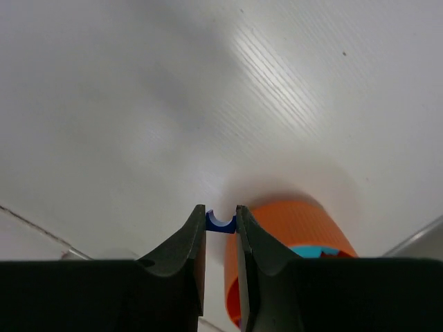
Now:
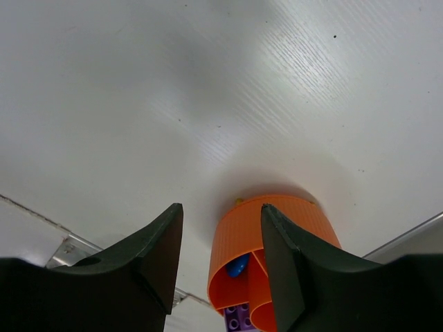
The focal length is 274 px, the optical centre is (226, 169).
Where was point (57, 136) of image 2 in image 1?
[70, 143]
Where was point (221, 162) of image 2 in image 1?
[232, 168]
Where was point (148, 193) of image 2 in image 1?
[158, 201]
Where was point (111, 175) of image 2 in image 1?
[121, 183]
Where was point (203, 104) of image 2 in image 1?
[219, 111]
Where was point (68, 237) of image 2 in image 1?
[68, 252]
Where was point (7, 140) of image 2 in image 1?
[17, 147]
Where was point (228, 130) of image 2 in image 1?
[240, 136]
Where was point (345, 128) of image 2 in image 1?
[346, 135]
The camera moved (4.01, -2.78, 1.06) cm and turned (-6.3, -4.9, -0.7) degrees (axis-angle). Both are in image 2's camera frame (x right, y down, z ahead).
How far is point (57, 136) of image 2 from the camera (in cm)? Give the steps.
Same point in image 1: (70, 143)
Lens distortion: small
With the camera's turn undone = (70, 143) rotated by (6.3, 4.9, 0.7) degrees = (98, 112)
Shift in x = 98 − 57 = 41 px
Pixels from centre = 98 − 226 = -128 px
Depth = (focal length × move right − pixels from centre × move ahead) / shift = (274 × 4.01 − (-128) × 1.06) / 41 = (1098.74 − (-135.68)) / 41 = 1234.42 / 41 = 30.1 cm
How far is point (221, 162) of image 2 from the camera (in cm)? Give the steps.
Same point in image 1: (232, 168)
Lens distortion: small
With the camera's turn undone = (232, 168) rotated by (6.3, 4.9, 0.7) degrees = (256, 138)
Shift in x = 256 − 221 = 35 px
Pixels from centre = 256 − 226 = 30 px
Depth = (focal length × move right − pixels from centre × move ahead) / shift = (274 × 4.01 − 30 × 1.06) / 35 = (1098.74 − 31.8) / 35 = 1066.94 / 35 = 30.5 cm
